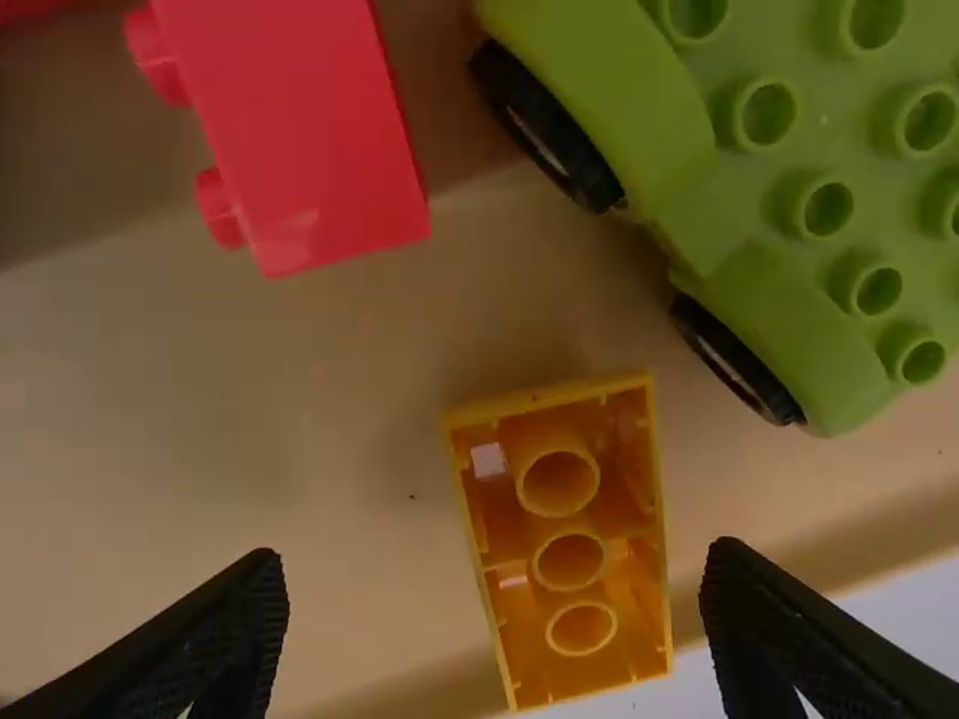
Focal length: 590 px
> The orange block seen at 570,556: how wide in centimeters?
3.2 cm
> How far is the orange block seen at 570,556 from me, looking through this camera in centimeters?
10.3 cm
> Estimate how far from the lens the red block seen at 307,126 is. In centimeters, please.
5.9 cm
